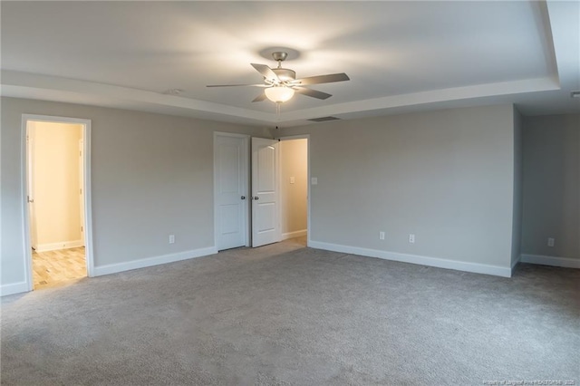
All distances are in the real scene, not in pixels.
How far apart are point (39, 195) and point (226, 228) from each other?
337 cm

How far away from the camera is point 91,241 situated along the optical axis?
4.61 meters

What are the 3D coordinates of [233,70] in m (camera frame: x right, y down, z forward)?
(-0.57, -1.23, 3.53)

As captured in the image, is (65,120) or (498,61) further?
(65,120)

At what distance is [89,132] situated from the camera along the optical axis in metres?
4.54

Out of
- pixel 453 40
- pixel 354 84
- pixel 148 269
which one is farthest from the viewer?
pixel 148 269

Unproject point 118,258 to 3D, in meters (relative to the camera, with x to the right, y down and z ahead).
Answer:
(-2.37, 0.91, 4.87)

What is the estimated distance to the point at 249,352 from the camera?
2.69 metres

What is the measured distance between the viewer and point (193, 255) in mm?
5719

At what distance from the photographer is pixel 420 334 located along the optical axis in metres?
2.97

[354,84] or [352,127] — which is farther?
[352,127]

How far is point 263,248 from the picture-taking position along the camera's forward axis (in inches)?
252

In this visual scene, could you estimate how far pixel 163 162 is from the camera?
5.31 m

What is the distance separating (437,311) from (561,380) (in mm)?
1204

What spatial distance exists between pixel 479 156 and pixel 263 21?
143 inches

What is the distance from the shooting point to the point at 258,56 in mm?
3146

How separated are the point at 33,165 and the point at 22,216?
2.55 meters

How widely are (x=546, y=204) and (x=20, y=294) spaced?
23.5ft

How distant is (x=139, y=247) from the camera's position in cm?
508

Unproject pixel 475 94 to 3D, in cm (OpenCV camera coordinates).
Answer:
(220, -117, 419)

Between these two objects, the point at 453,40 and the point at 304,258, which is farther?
the point at 304,258

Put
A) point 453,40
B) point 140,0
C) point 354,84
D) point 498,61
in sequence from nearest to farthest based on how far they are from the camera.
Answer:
point 140,0, point 453,40, point 498,61, point 354,84

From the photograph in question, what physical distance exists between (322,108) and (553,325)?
3.90 m
